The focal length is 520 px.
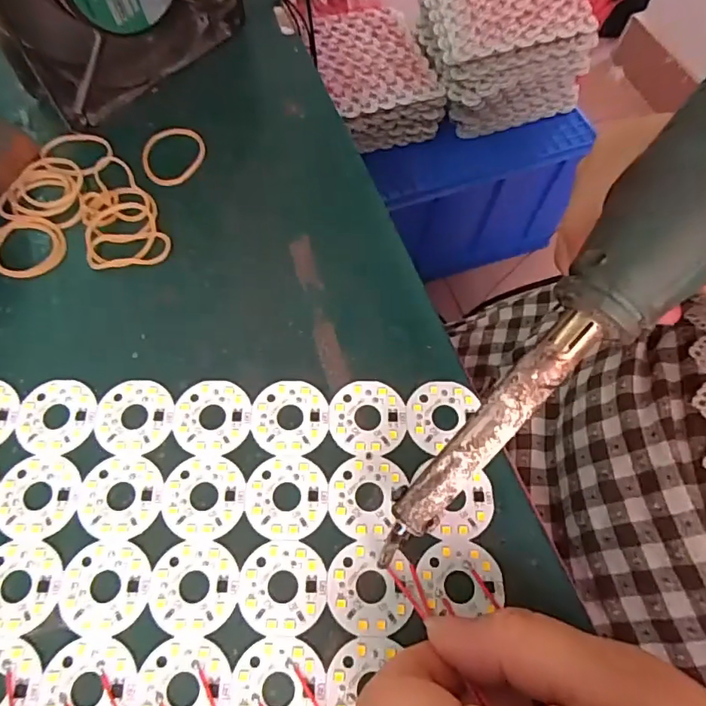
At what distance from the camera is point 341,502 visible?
193 millimetres

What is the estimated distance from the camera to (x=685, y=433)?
240 millimetres

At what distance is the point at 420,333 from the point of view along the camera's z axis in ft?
0.736

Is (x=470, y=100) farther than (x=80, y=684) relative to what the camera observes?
Yes

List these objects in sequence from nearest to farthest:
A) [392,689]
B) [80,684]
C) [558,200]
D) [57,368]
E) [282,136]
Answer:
[392,689] < [80,684] < [57,368] < [282,136] < [558,200]

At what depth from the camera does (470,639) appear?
5.98 inches

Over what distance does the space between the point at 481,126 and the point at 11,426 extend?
2.996 feet

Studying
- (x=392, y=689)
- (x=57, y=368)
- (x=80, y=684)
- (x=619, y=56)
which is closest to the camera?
(x=392, y=689)

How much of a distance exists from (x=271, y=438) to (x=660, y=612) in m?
0.181

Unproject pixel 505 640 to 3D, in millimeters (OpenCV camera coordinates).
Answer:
(42, 80, 145)

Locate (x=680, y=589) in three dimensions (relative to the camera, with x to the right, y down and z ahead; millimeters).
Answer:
(137, 99, 220)

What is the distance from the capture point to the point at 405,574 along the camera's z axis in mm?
182

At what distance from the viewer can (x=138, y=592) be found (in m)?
0.177

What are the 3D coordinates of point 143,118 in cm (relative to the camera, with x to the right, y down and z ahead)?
(-11.0, -12.3, 27.2)

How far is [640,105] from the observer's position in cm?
137.5

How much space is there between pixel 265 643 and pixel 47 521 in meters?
0.090

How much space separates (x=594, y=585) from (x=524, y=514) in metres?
0.084

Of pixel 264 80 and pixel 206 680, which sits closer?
pixel 206 680

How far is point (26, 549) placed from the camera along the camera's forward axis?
18.2 centimetres

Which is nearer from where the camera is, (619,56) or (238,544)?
(238,544)

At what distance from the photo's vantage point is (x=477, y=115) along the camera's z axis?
2.968ft

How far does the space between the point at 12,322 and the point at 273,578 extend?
0.156 metres

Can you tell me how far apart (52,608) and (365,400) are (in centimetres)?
13.3
